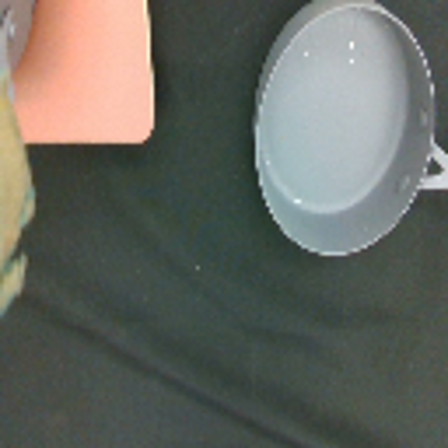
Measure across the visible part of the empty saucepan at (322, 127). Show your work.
Actual size ~ 11.6 cm
Edges: (257, 127), (432, 127)
Size in the image = 432 - 257 = 175 px
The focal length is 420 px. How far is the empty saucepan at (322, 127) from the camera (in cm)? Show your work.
Depth = focal length * actual size / size in the image = 420 * 11.6 / 175 = 27.8 cm
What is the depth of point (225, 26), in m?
0.284
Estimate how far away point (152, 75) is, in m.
0.265
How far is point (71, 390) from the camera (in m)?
0.374
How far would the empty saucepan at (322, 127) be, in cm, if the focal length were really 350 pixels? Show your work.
Depth = focal length * actual size / size in the image = 350 * 11.6 / 175 = 23.2 cm
